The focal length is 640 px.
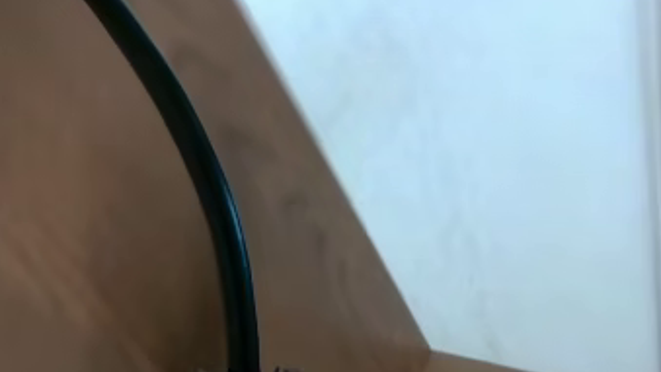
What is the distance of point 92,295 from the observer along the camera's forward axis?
0.509m

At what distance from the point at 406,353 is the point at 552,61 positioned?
63.8 cm

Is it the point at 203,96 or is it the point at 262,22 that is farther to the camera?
the point at 262,22

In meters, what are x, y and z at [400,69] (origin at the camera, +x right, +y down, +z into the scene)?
(0.067, -0.115, 0.639)

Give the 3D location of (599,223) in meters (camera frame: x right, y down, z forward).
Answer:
(0.285, 0.040, 0.722)

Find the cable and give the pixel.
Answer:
(242, 308)

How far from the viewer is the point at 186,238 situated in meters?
0.599

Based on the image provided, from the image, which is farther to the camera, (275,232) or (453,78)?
(275,232)

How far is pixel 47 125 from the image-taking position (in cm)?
45.8

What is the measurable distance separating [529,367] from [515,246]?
1.169ft

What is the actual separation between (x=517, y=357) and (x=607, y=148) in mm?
529

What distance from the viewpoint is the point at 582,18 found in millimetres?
527

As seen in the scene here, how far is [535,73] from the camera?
1.922 ft

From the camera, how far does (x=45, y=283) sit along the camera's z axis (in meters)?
0.468

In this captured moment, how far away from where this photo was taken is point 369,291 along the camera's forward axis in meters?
0.943

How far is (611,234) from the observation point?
731 mm

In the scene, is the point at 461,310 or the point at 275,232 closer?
the point at 275,232

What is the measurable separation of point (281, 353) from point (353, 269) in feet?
0.603
